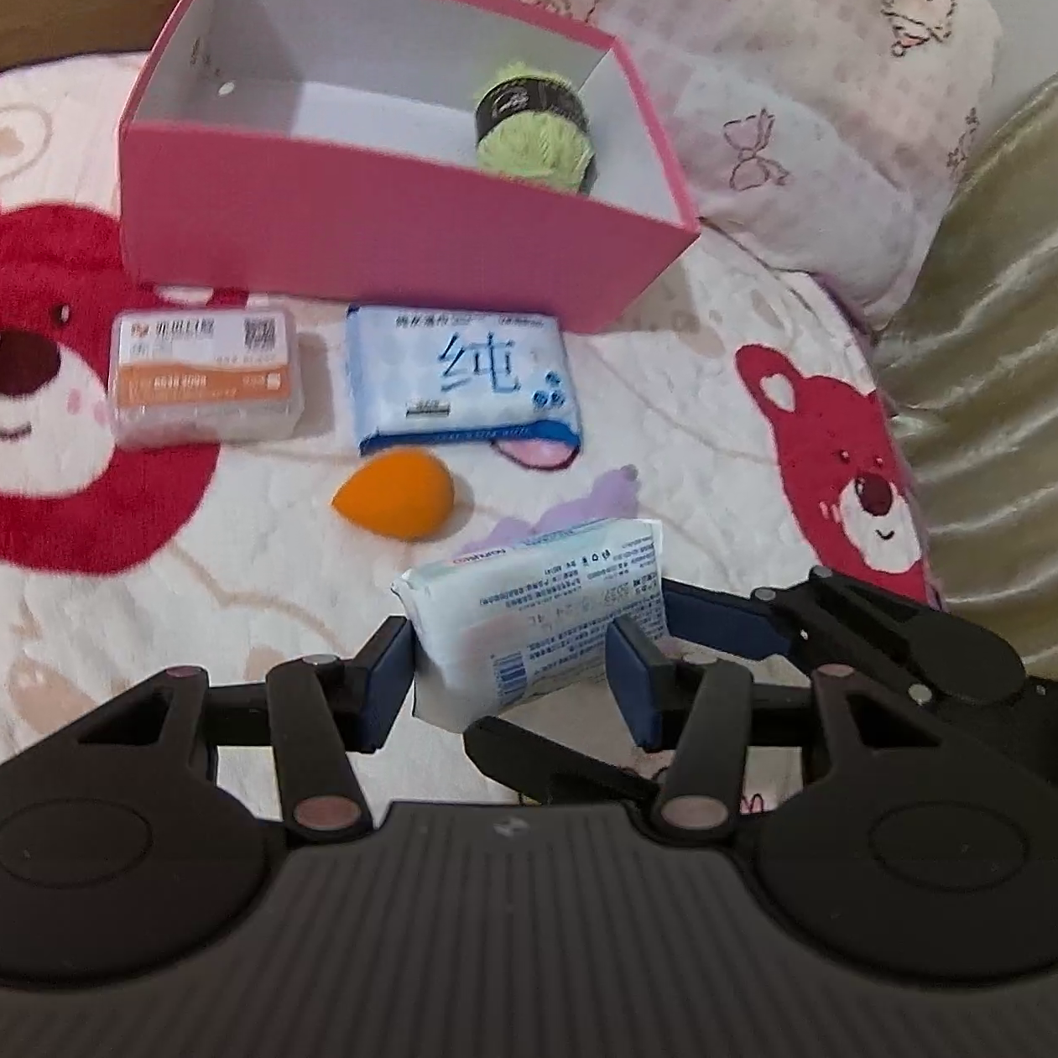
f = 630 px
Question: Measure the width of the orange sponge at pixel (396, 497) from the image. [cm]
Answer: 4.6 cm

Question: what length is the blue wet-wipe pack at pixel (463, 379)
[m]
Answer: 0.115 m

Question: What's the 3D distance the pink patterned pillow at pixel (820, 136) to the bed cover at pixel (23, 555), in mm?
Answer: 598 mm

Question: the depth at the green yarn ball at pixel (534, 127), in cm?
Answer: 33.8 cm

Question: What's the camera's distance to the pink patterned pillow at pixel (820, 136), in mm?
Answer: 415 mm

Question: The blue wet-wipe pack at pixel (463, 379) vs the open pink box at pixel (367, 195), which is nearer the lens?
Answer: the open pink box

